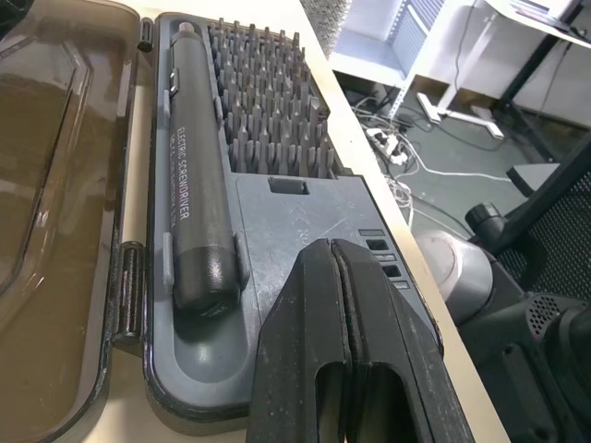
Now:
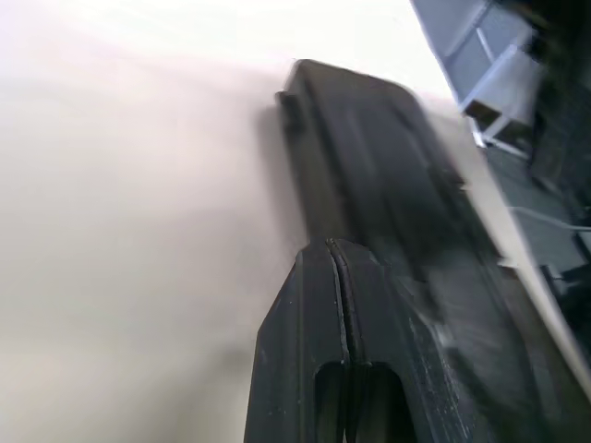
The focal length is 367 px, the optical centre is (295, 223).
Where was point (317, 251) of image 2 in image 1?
on the gripper
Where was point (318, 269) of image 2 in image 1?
on the gripper
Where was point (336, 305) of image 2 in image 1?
on the gripper
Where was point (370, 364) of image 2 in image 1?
on the gripper
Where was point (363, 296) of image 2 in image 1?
on the gripper
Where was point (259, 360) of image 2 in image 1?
on the gripper
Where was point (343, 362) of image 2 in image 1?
on the gripper
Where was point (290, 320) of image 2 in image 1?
on the gripper
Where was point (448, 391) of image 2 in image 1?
on the gripper
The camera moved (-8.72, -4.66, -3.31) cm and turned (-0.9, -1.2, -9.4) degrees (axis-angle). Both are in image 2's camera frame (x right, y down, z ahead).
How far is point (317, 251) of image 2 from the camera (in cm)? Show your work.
Match in image 1: it moves with the camera, so can't triangulate
Depth ≈ 8.0 cm
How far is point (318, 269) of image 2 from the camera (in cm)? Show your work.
Match in image 1: it moves with the camera, so can't triangulate
Depth ≈ 7.3 cm
